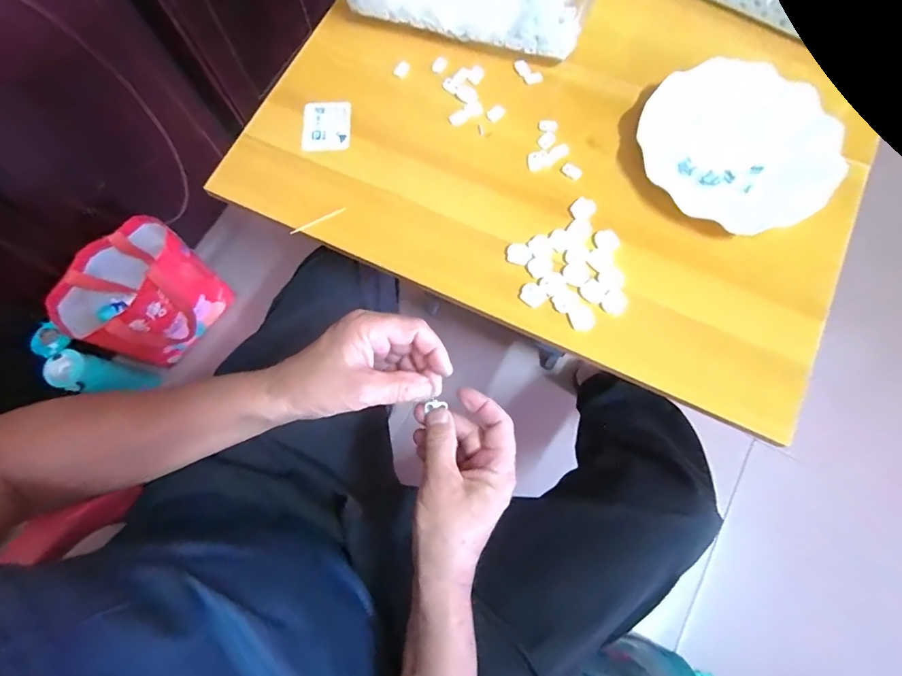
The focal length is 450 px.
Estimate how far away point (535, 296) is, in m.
0.419
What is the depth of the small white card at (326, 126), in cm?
48.2
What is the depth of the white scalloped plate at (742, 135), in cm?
44.6
